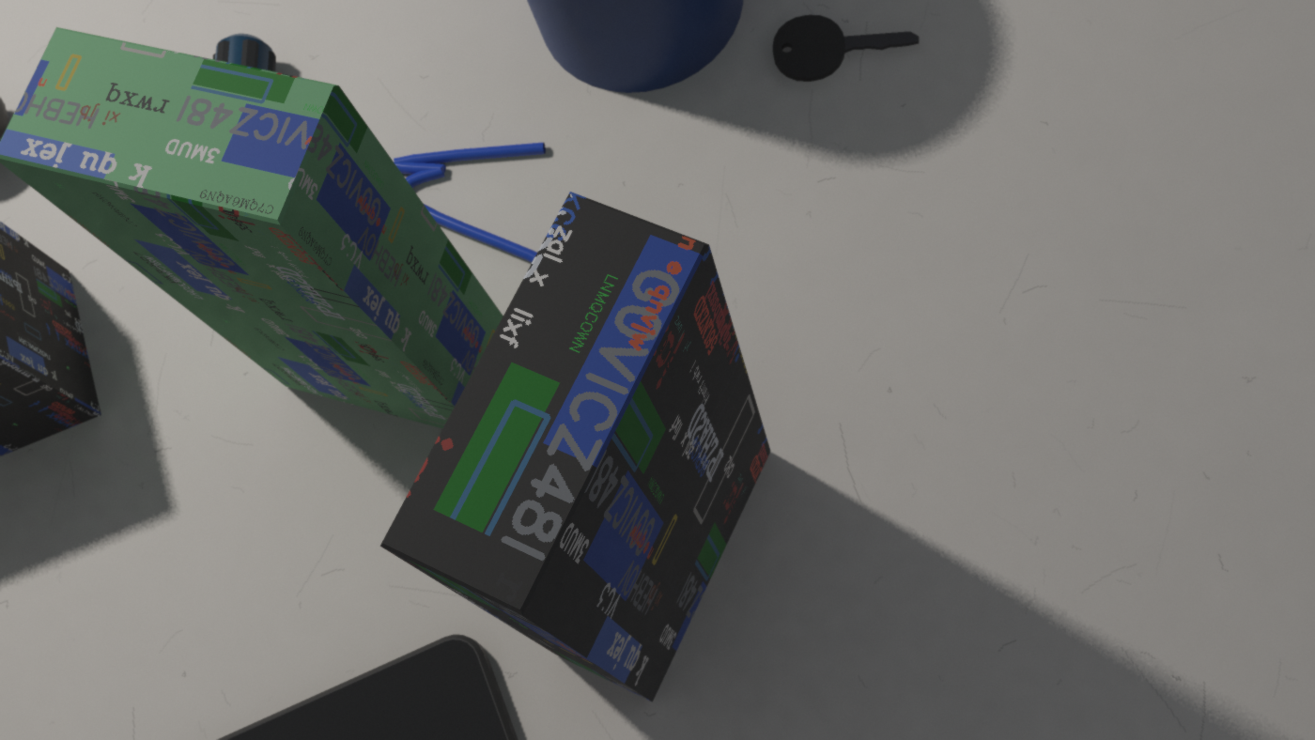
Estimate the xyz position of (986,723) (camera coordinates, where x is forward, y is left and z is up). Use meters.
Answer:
(0.432, -0.102, -0.110)

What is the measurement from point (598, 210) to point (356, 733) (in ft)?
0.73

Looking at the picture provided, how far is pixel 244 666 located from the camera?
18.74 inches

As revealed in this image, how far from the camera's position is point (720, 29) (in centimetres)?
51.6

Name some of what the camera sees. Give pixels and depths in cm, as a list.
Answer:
- key (825, 46): 51.7 cm

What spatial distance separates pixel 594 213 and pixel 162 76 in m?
0.12

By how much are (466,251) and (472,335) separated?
72 millimetres

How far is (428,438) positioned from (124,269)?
0.480ft

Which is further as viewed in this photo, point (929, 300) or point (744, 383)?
point (929, 300)

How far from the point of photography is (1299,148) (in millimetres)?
477

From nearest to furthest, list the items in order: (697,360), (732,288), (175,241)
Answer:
(697,360) → (175,241) → (732,288)

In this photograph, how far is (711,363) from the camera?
35.5 cm

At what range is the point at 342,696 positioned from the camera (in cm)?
45.8

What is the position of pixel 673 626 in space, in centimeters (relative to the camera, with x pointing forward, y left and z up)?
(43.5, -0.5, -8.0)

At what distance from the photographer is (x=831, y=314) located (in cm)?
48.4

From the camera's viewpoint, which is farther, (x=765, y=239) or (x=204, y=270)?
(x=765, y=239)

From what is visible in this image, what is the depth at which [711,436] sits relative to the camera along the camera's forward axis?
1.263 feet

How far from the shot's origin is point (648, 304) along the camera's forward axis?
1.018ft
